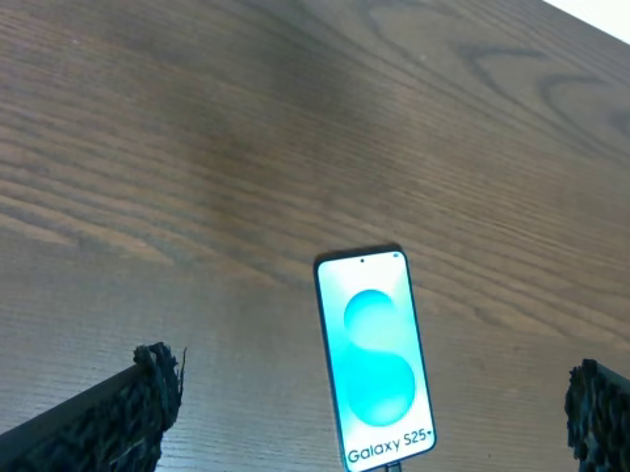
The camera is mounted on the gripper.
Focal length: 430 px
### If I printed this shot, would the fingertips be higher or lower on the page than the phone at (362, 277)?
lower

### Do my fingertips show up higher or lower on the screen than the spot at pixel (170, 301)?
lower

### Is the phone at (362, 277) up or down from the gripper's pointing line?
down

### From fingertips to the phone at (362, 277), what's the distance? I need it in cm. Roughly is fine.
23 cm

